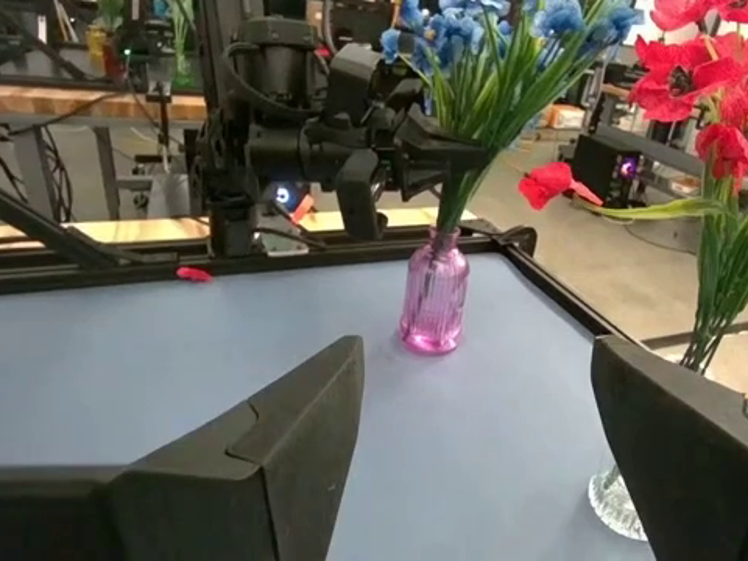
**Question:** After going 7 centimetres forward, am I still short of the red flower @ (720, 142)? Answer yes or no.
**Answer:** yes

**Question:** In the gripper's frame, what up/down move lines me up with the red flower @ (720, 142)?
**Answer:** up by 3.6 centimetres

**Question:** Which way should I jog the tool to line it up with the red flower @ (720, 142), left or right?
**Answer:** right

